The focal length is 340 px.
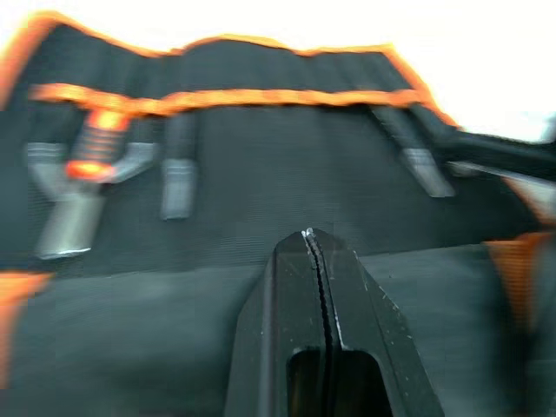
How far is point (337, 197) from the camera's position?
0.124 metres

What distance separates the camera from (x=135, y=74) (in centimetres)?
16.2

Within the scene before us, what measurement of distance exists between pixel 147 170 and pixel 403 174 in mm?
98

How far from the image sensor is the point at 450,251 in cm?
10.5

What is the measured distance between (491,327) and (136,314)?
0.303 feet

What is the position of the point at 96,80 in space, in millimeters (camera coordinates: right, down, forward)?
(-82, -58, 153)

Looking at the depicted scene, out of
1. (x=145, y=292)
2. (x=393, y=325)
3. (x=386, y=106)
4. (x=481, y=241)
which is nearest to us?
(x=393, y=325)

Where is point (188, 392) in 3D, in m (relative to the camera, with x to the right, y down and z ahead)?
(-0.019, 0.040, 0.073)

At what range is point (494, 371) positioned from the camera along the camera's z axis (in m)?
0.083

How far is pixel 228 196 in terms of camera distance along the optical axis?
115 millimetres

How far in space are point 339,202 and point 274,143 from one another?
3.7 cm

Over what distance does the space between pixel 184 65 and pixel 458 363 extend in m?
0.169

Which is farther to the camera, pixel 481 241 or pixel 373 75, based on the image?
pixel 373 75

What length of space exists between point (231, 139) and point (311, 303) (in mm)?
88

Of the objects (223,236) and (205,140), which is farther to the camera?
(205,140)

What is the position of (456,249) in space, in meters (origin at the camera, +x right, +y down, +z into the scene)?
(0.056, 0.013, 0.106)

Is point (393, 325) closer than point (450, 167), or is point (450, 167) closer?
point (393, 325)

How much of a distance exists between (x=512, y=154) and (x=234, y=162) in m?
0.102

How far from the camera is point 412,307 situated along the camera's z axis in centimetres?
9.1

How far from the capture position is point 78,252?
0.098m

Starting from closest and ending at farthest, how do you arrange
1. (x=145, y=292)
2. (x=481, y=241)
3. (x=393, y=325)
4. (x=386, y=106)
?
(x=393, y=325)
(x=145, y=292)
(x=481, y=241)
(x=386, y=106)

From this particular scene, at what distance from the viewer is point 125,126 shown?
0.137 m

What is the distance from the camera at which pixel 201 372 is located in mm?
75
